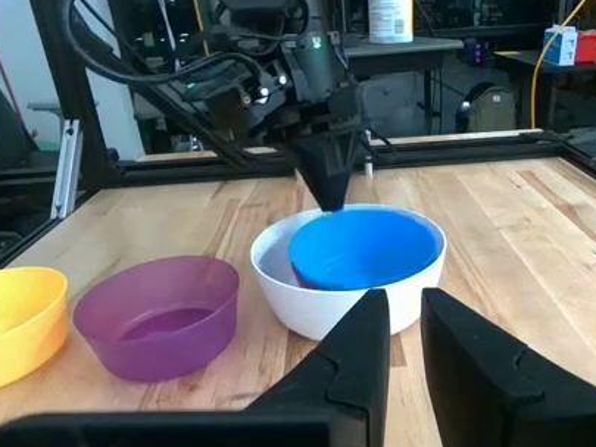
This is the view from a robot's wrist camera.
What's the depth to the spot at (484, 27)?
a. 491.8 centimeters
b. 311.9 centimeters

b.

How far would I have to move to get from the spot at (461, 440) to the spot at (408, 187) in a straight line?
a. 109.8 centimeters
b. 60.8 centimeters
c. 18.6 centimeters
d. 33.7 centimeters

b.

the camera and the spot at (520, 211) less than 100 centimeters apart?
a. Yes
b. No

a.

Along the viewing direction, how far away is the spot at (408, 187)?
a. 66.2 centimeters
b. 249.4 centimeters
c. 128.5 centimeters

a.

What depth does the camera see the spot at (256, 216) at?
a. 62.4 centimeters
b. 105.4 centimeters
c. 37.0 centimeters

a.

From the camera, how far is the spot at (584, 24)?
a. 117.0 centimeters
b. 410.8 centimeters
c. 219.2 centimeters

c.

